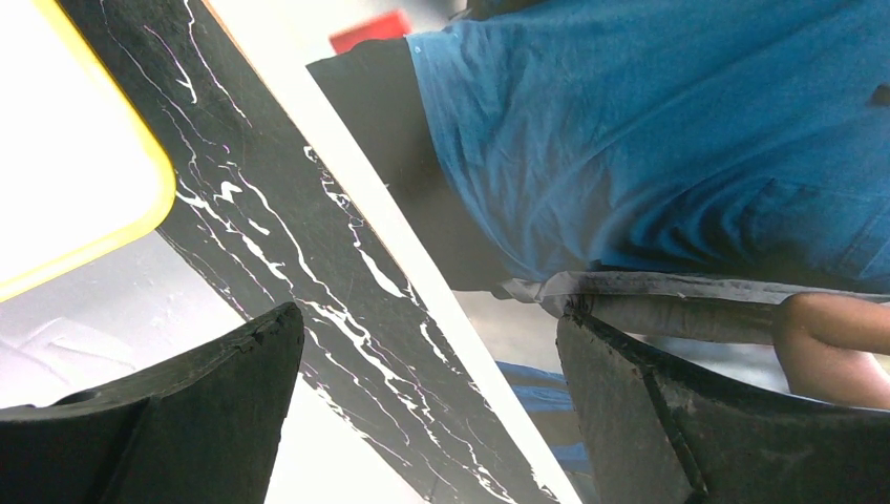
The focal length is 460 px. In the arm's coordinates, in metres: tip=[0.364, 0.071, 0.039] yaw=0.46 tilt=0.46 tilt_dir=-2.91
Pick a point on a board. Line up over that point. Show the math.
Board: pixel (267, 228)
Going straight down, the gripper lands at: (453, 272)
Error right in the image ≈ -0.094 m
Error up in the image ≈ -0.018 m (measured parallel to the ground, though from here the point appears above the landing spot)
Image right, in the arm's axes = (cos(yaw), sin(yaw)) = (cos(0.46), sin(0.46)) = (0.896, 0.444)
Image up, in the arm's axes = (-sin(yaw), cos(yaw)) = (-0.444, 0.896)
Move = error right * image right + error up * image up = -0.094 * (0.896, 0.444) + (-0.018) * (-0.444, 0.896) = (-0.076, -0.058) m
Target = tip + move = (0.364, 0.071) + (-0.076, -0.058) = (0.288, 0.013) m
Length of the move = sqrt((-0.076)^2 + (-0.058)^2) = 0.096 m
Lined up before moving (within 0.02 m)? 0.096 >= 0.02, so no
